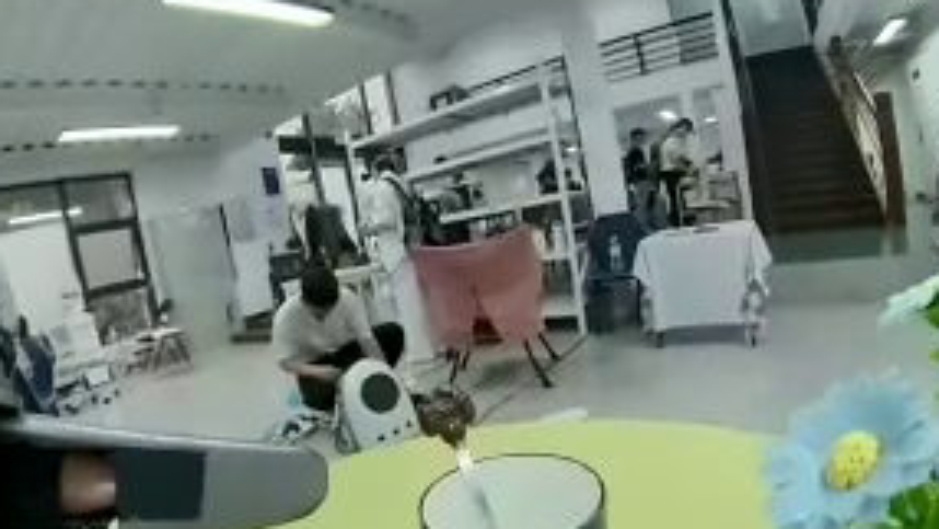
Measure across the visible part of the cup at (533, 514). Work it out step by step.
True size ≈ 7.8 cm
Opposite edges: (421, 514), (605, 514)
Size in the image = 605 − 421 = 184 px
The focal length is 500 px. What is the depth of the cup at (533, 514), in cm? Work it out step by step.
Distance from the camera = focal length × true size ÷ size in the image = 500 × 7.8 ÷ 184 = 21.2 cm
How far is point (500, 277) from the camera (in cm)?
260.0
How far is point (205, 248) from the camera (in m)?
6.042
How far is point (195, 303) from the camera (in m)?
6.032
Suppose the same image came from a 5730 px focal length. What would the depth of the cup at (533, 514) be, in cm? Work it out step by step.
Distance from the camera = focal length × true size ÷ size in the image = 5730 × 7.8 ÷ 184 = 242.9 cm
